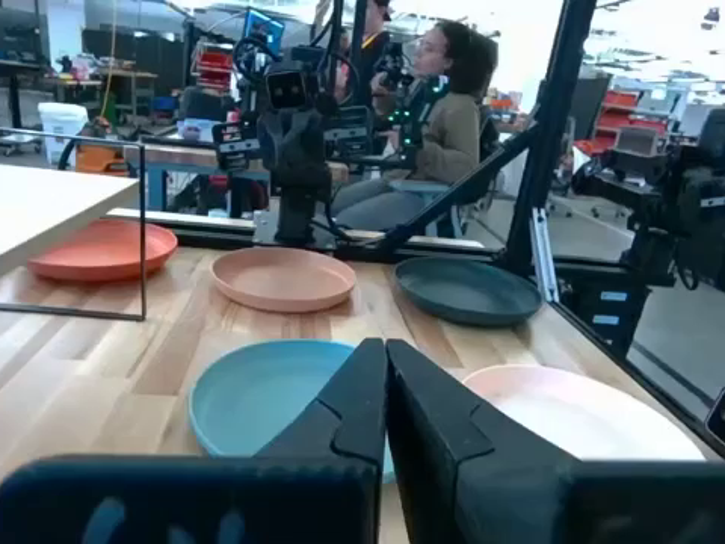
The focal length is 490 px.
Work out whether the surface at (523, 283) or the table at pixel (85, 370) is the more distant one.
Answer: surface at (523, 283)
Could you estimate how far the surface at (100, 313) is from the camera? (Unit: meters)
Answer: 0.50
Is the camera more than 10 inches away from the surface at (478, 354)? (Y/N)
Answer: Y
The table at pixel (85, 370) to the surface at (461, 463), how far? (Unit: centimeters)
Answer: 44
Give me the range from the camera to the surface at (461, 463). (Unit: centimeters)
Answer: 6
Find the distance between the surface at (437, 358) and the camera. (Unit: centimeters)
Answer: 51
